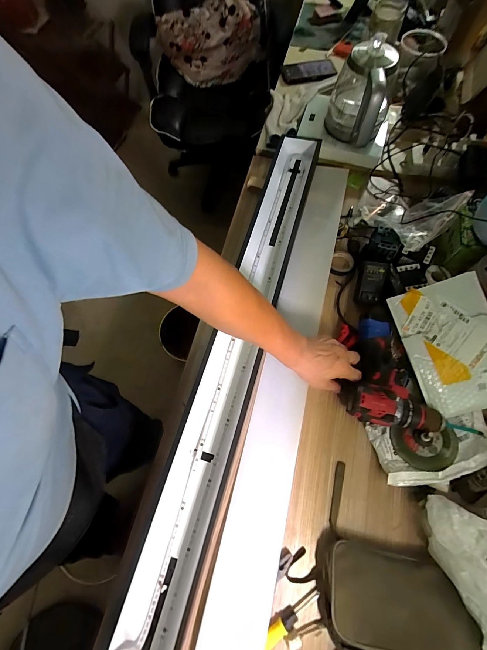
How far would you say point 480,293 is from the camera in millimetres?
503

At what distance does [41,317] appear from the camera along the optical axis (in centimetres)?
21.5

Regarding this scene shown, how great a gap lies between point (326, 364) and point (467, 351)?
0.24 m

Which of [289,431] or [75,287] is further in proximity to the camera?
[289,431]

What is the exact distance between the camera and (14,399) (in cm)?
19.7

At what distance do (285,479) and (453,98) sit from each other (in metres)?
1.15

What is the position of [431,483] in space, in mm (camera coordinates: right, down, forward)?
(305, 256, 477)

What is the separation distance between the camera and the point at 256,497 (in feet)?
1.67

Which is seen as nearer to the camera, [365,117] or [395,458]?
[395,458]

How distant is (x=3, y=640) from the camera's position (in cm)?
105.0

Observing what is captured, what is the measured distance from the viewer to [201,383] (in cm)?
52.7

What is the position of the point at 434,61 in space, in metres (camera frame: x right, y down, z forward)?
(0.511, -0.704, 0.788)

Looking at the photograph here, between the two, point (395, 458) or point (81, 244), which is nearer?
point (81, 244)

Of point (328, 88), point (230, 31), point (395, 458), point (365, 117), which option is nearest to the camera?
point (395, 458)

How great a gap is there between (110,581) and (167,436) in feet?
1.68

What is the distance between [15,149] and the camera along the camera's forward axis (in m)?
0.16

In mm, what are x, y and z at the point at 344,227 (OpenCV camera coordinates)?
(229, -221, 667)

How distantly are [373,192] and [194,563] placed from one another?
87.3 centimetres

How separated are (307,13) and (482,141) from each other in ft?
2.77

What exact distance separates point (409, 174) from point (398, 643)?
2.933 feet

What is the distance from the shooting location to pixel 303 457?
53.4 cm

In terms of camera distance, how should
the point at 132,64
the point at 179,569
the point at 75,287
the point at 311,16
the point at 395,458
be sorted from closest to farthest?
the point at 75,287 < the point at 179,569 < the point at 395,458 < the point at 311,16 < the point at 132,64

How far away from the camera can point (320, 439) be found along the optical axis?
1.763 feet
